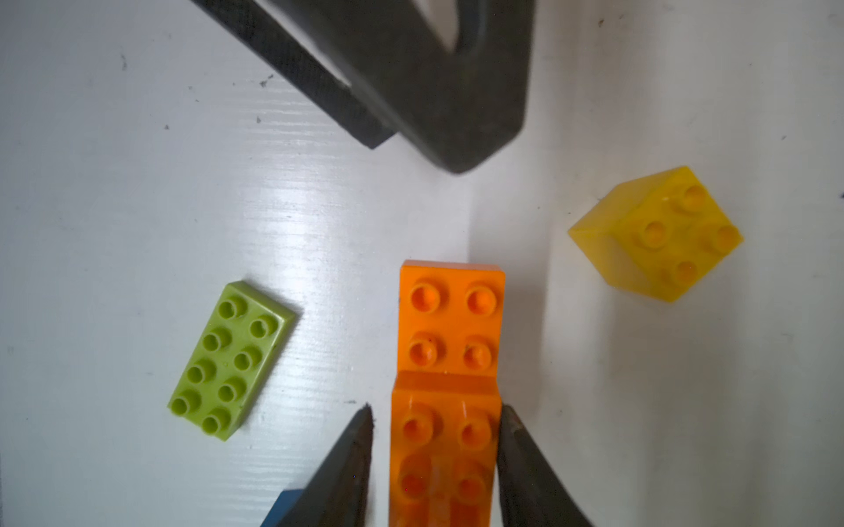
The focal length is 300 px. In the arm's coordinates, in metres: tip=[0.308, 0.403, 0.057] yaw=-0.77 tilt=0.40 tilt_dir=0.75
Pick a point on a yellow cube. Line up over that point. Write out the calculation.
Yellow cube: at (657, 232)
Spot straight below the gripper: (427, 428)
Gap right in the image ≈ 0.075 m
Gap up in the image ≈ 0.059 m
Image right, in the arm's axes = (cos(yaw), sin(yaw)) = (cos(-0.77), sin(-0.77)) = (0.718, -0.696)
Image up, in the arm's axes = (-sin(yaw), cos(yaw)) = (0.696, 0.718)
Move = gap right × image right + gap up × image up = 0.075 × (0.718, -0.696) + 0.059 × (0.696, 0.718) = (0.095, -0.010) m
New position = tip + move = (0.308, 0.403) + (0.095, -0.010) = (0.403, 0.393) m
Distance to move = √(0.095² + (-0.010)²) = 0.096 m
Lined up already (within 0.02 m)? 0.096 ≥ 0.02, so no
